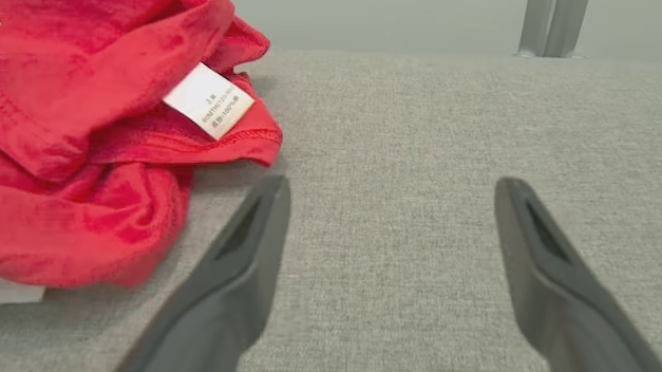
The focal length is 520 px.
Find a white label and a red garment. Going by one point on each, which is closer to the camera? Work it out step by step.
White label: at (206, 96), depth ≈ 23.4 cm
Red garment: at (19, 189), depth ≈ 19.5 cm
Comparison: 19.5 < 23.4
Closer to the camera: red garment
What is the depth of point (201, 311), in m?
0.074
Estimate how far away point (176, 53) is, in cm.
23.2
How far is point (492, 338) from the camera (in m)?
0.177
